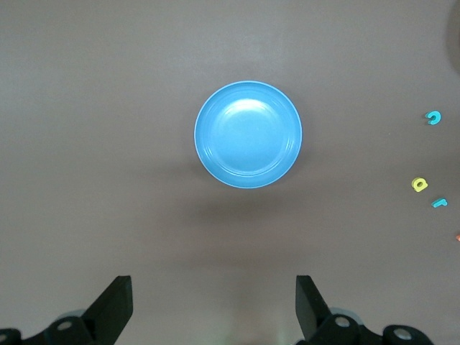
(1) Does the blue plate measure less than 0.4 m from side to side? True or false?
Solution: True
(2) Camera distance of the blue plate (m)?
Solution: 0.523 m
